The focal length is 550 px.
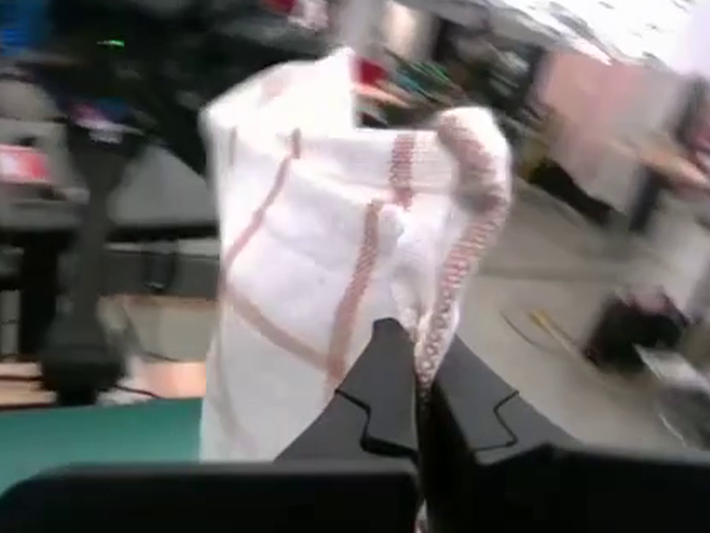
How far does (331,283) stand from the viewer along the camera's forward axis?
138mm

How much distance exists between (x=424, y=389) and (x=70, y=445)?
2.271 feet

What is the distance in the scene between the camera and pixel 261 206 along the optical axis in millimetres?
153

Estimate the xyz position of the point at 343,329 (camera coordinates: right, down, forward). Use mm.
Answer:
(-3, 15, 135)

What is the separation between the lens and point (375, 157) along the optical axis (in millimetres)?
134

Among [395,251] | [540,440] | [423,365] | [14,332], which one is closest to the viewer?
[540,440]

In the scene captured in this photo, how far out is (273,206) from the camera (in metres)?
0.150

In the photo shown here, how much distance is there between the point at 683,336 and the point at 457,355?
389.3cm

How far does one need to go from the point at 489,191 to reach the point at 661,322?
3.694 meters

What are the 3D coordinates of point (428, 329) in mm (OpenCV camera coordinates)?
(13, 11, 98)

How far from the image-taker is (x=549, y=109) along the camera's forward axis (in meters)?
4.632

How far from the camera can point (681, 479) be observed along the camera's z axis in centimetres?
3.6

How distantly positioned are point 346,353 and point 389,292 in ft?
0.064

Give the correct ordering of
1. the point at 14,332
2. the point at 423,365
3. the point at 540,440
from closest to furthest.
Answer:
the point at 540,440
the point at 423,365
the point at 14,332

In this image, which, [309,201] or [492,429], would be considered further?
[309,201]

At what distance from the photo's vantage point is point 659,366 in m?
3.317

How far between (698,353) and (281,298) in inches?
151.16

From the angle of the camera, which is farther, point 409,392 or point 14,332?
point 14,332

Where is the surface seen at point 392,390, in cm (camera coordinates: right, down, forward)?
(0.5, 1.7, 7.6)

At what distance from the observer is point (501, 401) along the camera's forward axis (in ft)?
0.242

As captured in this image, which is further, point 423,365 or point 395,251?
point 395,251

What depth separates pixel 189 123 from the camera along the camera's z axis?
0.398m

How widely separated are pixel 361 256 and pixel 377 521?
0.098 meters
